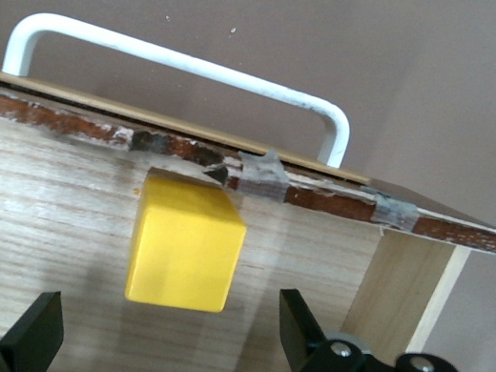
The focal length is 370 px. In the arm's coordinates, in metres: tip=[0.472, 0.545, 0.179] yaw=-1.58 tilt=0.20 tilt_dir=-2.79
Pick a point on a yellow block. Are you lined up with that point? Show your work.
Yellow block: at (185, 239)
Going straight down, the gripper lands at: (171, 295)
Error right in the picture ~ 0.007 m
Error up in the picture ~ 0.026 m
Picture right, in the arm's axes = (cos(yaw), sin(yaw)) = (cos(-1.58), sin(-1.58)) = (-0.009, -1.000)
Picture up, in the arm's axes = (-sin(yaw), cos(yaw)) = (1.000, -0.009)
Move = error right * picture right + error up * picture up = 0.007 * (-0.009, -1.000) + 0.026 * (1.000, -0.009) = (0.026, -0.007) m
Goal = tip + move = (0.472, 0.545) + (0.026, -0.007) = (0.498, 0.538) m
Distance to move = sqrt(0.026**2 + (-0.007)**2) = 0.027 m
Lined up (within 0.02 m)? 0.027 >= 0.02, so no
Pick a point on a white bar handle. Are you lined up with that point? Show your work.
White bar handle: at (175, 66)
Going straight down, the gripper lands at: (171, 295)
Error right in the picture ~ 0.006 m
Error up in the picture ~ 0.097 m
Picture right, in the arm's axes = (cos(yaw), sin(yaw)) = (cos(-1.58), sin(-1.58)) = (-0.009, -1.000)
Picture up, in the arm's axes = (-sin(yaw), cos(yaw)) = (1.000, -0.009)
Move = error right * picture right + error up * picture up = 0.006 * (-0.009, -1.000) + 0.097 * (1.000, -0.009) = (0.097, -0.007) m
Goal = tip + move = (0.472, 0.545) + (0.097, -0.007) = (0.569, 0.538) m
Distance to move = sqrt(0.097**2 + (-0.007)**2) = 0.097 m
Lined up (within 0.02 m)? 0.097 >= 0.02, so no
